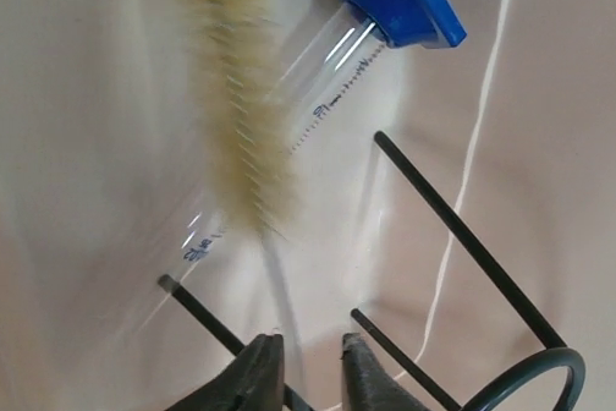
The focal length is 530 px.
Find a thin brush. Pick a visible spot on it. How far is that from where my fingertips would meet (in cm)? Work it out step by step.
Where the fingertips would meet: at (311, 345), depth ~ 14.8 cm
Thin brush: at (253, 125), depth ~ 19.7 cm
Ahead = object depth - fingertip depth = 19.7 - 14.8 = 4.9 cm
Right of the fingertips ~ -2.4 cm
Down from the fingertips ~ -7.4 cm
Distance = sqrt(ahead**2 + right**2 + down**2) = sqrt(4.9**2 + (-2.4)**2 + (-7.4)**2) = 9.2 cm
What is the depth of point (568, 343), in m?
0.200
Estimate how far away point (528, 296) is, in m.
0.209
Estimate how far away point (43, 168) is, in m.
0.167
